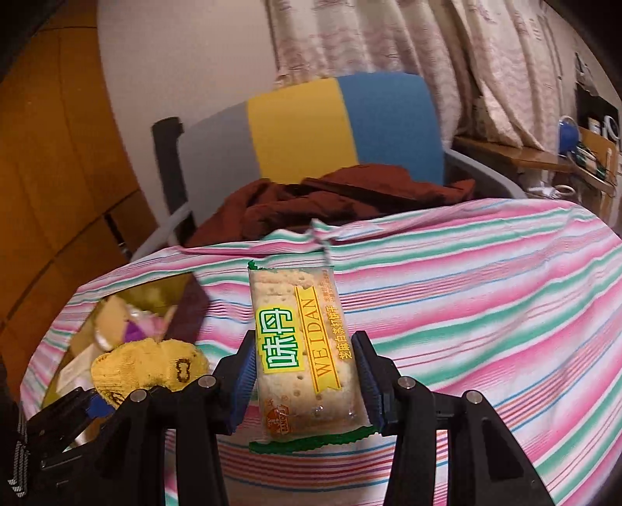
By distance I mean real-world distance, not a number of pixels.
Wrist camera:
### For the log: distance between the point at <203, 99> and the point at <370, 90>?
around 82 cm

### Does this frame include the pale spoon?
no

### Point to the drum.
drum not visible

